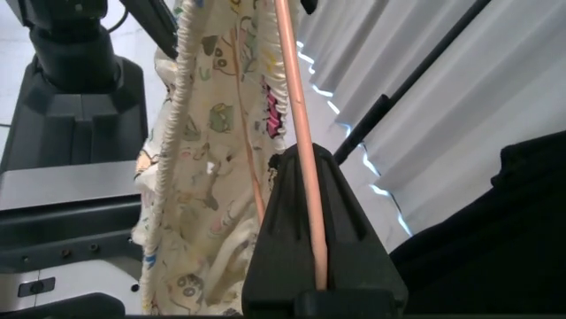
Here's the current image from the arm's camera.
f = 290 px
Which of point (x=533, y=251) or point (x=43, y=234) is the shorter distance from the camera? Reply in plain English. Comparing point (x=533, y=251) with point (x=43, y=234), the nearer to the camera is point (x=43, y=234).
Determine whether point (x=311, y=29) is positioned at a distance of less than 500 centimeters from the camera. Yes
Along the viewing direction, how far away is point (x=498, y=104)? Reply in plain English. Relative to the camera, point (x=498, y=104) sits at a depth of 112.3 centimeters.
Looking at this photo, what's the depth of point (x=504, y=262)? Reply in plain English. From where the picture was taken, point (x=504, y=262) is about 47.5 centimeters away.
Tell me the distance from the camera to point (x=111, y=159). Reply in plain English. The camera's distance to point (x=111, y=159) comes out to 35.5 centimeters.
Tell me the distance from the camera to point (x=437, y=152). Reply in plain English. The distance from the camera to point (x=437, y=152) is 137.6 centimeters.
What is the distance between point (x=311, y=29) and point (x=498, y=104), measured point to point? Reply in plain English. The distance of point (x=311, y=29) from point (x=498, y=104) is about 149.1 centimeters.
